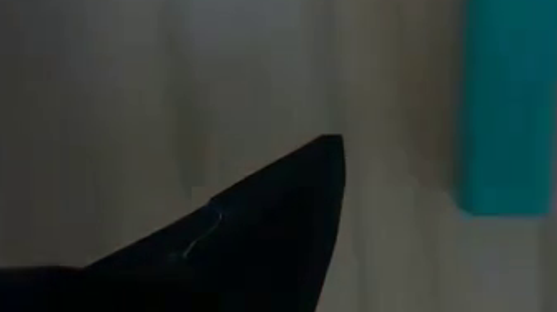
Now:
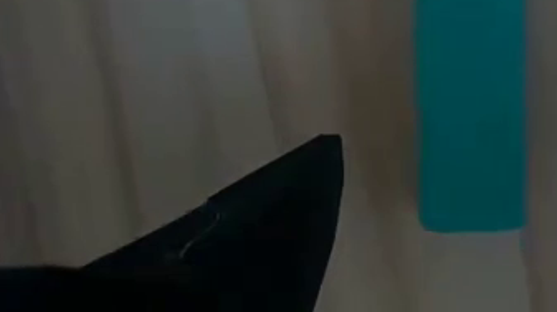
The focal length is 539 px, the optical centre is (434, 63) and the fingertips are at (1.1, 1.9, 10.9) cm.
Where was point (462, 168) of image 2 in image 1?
[501, 160]
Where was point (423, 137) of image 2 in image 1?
[470, 131]
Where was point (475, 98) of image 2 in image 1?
[515, 99]
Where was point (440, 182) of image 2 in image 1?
[482, 171]
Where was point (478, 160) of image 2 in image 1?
[516, 153]
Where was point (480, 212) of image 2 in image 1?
[516, 198]
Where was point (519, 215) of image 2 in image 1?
[545, 202]
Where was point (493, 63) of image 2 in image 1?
[533, 70]
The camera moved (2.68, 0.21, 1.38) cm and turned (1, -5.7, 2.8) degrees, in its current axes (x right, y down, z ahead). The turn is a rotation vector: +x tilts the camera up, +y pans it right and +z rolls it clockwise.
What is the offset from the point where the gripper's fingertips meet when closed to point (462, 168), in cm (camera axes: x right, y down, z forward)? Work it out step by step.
Match in image 1: (501, 160)
Lens distortion: small
Without the rotation = (501, 160) rotated by (-1, 5.7, -2.8) degrees = (562, 167)
Parallax in x = 562 - 462 = 100 px
Pixels from centre = 562 - 434 = 128 px
Depth = (focal length * move right - pixels from centre * move ahead) / parallax = (539 * 2.68 - 128 * 1.38) / 100 = (1444.52 - 176.64) / 100 = 1267.88 / 100 = 12.7 cm
Right of the camera = (x - centre x) * depth / focal length = (462 - 434) * 12.7 / 539 = 0.7 cm
Down from the camera = (y - centre y) * depth / focal length = (168 - 63) * 12.7 / 539 = 2.5 cm
Offset = (right, down, depth) - fingertips = (0.7, 2.5, 12.7) - (1.1, 1.9, 10.9) = (-0.4, 0.6, 1.8) cm
Would the fingertips close on that exact spot? maybe
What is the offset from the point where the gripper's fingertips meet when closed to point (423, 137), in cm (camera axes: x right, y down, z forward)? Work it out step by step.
Match in image 1: (470, 131)
Lens distortion: small
Without the rotation = (470, 131) rotated by (-1, 5.7, -2.8) degrees = (528, 138)
Parallax in x = 528 - 423 = 105 px
Pixels from centre = 528 - 434 = 94 px
Depth = (focal length * move right - pixels from centre * move ahead) / parallax = (539 * 2.68 - 94 * 1.38) / 105 = (1444.52 - 129.72) / 105 = 1314.8 / 105 = 12.5 cm
Right of the camera = (x - centre x) * depth / focal length = (423 - 434) * 12.5 / 539 = -0.3 cm
Down from the camera = (y - centre y) * depth / focal length = (137 - 63) * 12.5 / 539 = 1.7 cm
Offset = (right, down, depth) - fingertips = (-0.3, 1.7, 12.5) - (1.1, 1.9, 10.9) = (-1.4, -0.2, 1.6) cm
Would the fingertips close on that exact spot? no
